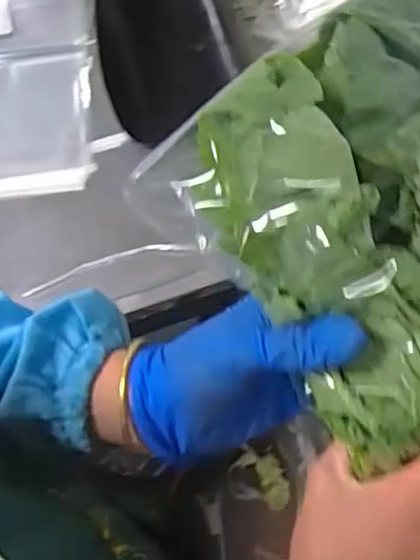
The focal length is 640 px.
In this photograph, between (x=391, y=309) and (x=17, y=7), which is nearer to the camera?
(x=391, y=309)

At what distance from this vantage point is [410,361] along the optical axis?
30.0cm

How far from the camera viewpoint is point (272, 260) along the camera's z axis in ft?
0.946

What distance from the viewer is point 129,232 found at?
2.393 feet

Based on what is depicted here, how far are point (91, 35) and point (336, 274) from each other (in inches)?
27.78

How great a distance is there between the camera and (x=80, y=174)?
0.772 metres

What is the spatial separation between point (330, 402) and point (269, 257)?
0.085 m

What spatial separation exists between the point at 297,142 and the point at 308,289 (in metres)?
0.068

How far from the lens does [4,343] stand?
0.366 metres

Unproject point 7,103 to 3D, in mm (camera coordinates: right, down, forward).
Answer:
(-263, -231, 830)

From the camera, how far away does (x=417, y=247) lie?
0.275 metres

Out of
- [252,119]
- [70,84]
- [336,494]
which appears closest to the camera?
[252,119]

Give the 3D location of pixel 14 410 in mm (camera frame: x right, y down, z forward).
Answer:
(-101, 67, 348)

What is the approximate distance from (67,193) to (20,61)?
0.221 m

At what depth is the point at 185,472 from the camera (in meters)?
1.386

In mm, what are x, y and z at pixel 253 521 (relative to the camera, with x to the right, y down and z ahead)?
(89, 478, 1325)

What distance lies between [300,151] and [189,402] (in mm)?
141

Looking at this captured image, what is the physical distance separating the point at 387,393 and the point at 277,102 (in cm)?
14.9

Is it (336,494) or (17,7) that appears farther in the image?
(17,7)

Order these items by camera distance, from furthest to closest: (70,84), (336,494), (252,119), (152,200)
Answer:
1. (70,84)
2. (152,200)
3. (336,494)
4. (252,119)

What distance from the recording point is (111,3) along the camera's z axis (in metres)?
0.890

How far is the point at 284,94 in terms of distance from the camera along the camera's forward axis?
0.259 metres
